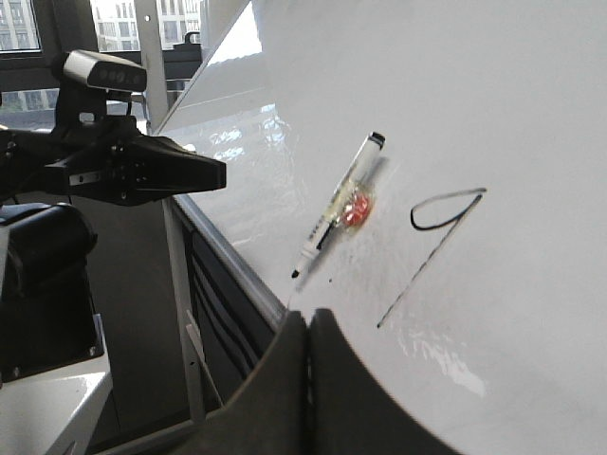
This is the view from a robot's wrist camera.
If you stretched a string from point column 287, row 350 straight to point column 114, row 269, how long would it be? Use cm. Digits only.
101
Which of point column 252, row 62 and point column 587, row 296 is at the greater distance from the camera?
point column 252, row 62
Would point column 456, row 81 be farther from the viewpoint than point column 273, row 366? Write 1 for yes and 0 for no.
1
